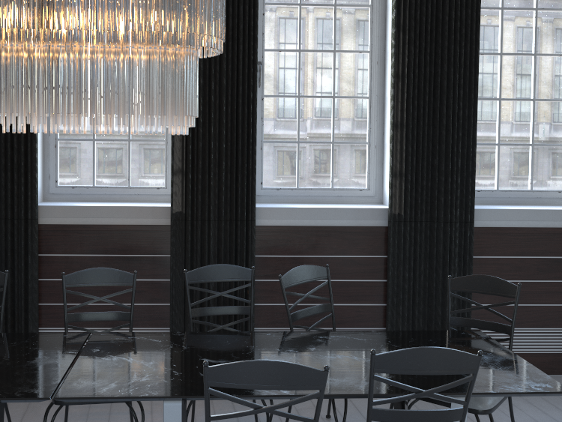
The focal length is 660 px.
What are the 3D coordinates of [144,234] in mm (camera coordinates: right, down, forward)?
(-959, 164, 4649)

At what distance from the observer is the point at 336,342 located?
3267 mm

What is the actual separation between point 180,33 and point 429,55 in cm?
254

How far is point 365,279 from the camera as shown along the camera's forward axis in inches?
190

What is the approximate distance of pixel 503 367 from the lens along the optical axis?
9.70ft

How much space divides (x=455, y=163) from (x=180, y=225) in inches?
78.3

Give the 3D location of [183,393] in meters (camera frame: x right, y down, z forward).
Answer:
(-0.37, 0.69, 2.54)

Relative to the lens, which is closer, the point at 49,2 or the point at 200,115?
the point at 49,2

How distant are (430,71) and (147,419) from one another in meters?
2.97

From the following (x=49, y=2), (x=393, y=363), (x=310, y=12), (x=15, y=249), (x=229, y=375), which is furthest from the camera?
(x=310, y=12)

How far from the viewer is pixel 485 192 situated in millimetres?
5192

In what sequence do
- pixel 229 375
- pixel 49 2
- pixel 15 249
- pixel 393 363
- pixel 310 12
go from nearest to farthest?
pixel 229 375, pixel 393 363, pixel 49 2, pixel 15 249, pixel 310 12

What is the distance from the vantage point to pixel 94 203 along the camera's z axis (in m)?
4.79

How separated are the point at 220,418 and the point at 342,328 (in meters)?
2.73

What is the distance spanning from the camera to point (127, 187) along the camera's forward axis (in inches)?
194

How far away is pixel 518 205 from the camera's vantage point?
5.23 metres

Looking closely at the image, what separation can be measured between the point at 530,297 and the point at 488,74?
5.54 feet

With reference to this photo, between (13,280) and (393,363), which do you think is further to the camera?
(13,280)

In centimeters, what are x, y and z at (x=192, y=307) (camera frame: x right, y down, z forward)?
(-62, 68, 466)

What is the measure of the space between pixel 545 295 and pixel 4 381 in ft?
12.5

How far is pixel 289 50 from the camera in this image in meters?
4.96

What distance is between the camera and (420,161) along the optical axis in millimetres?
4712

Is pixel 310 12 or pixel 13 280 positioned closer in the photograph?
pixel 13 280
